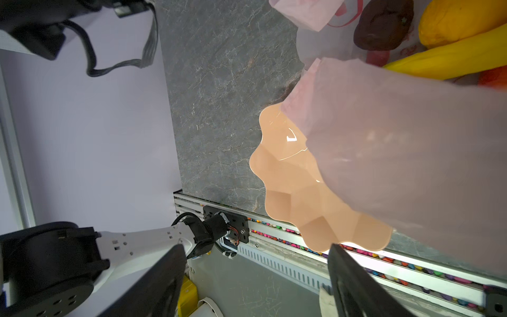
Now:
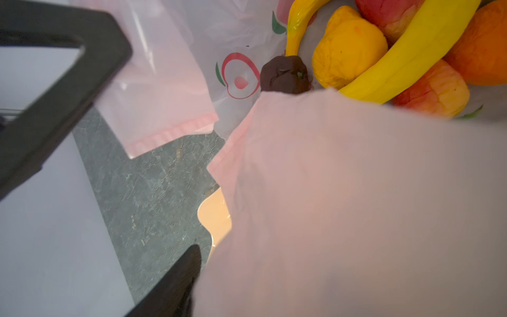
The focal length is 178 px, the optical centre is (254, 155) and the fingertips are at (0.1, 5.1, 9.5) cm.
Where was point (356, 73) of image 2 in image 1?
[461, 35]
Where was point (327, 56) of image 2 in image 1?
[443, 9]
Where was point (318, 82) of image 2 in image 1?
[418, 34]
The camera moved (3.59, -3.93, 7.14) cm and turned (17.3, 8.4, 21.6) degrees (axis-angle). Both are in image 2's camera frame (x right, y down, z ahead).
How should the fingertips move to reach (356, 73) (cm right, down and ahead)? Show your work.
In image 1: (461, 35)
Lens distortion: small
Without the rotation = (461, 35) rotated by (-17.3, -8.4, -21.6) degrees = (350, 66)
Disparity in y = 66 - 73 = -7 px, too small to triangulate
Depth ≈ 16.0 cm
Right of the camera ≈ 9.2 cm
Down from the camera ≈ -6.9 cm
Offset = (right, down, depth) - fingertips = (9.2, -6.9, 16.0) - (0.1, 5.1, 9.5) = (9.1, -12.0, 6.5) cm
Between the fingers? no
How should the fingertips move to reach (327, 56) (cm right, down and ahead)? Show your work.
In image 1: (443, 9)
Lens distortion: small
Without the rotation = (443, 9) rotated by (-17.3, -8.4, -21.6) degrees = (329, 55)
Disparity in x = 329 - 327 = 2 px, too small to triangulate
Depth ≈ 16.9 cm
Right of the camera ≈ 6.9 cm
Down from the camera ≈ -8.7 cm
Offset = (right, down, depth) - fingertips = (6.9, -8.7, 16.9) - (0.1, 5.1, 9.5) = (6.8, -13.8, 7.4) cm
Between the fingers? no
